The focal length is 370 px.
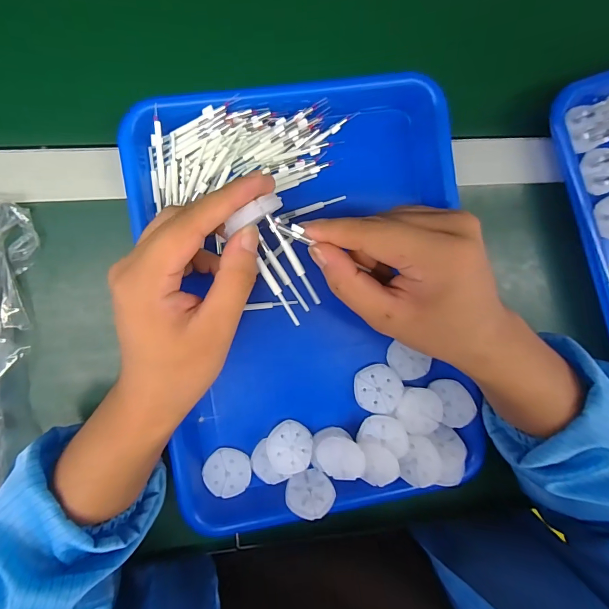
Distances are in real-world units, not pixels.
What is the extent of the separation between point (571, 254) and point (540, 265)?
1.30 inches

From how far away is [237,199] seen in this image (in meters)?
0.192

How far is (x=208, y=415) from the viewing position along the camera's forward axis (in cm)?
31.0

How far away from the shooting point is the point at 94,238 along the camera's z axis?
29.1cm

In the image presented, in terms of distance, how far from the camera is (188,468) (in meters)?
0.295

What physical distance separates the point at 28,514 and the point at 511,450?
322mm

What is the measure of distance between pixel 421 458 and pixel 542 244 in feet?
0.717

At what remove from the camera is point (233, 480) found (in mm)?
311

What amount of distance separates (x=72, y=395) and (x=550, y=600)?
1.201ft

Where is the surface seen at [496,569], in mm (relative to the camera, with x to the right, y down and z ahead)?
(137, 190, 304)

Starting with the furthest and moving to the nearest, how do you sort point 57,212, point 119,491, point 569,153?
point 569,153
point 57,212
point 119,491

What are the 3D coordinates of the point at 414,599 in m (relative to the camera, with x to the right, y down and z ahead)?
(0.073, 0.199, 0.283)

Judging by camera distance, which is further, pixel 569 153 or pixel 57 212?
pixel 569 153

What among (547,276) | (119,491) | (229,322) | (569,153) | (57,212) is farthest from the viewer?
(547,276)

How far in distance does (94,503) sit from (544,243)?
1.336 feet

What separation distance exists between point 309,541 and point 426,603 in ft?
0.341

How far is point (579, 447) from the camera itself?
25.9cm

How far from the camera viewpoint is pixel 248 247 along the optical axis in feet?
0.658

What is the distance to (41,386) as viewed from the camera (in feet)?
0.932

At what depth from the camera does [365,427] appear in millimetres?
316

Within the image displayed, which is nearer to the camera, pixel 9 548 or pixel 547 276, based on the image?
pixel 9 548

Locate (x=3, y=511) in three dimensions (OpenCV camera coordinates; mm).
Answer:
(-177, 119, 215)

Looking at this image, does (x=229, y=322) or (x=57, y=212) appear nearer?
(x=229, y=322)
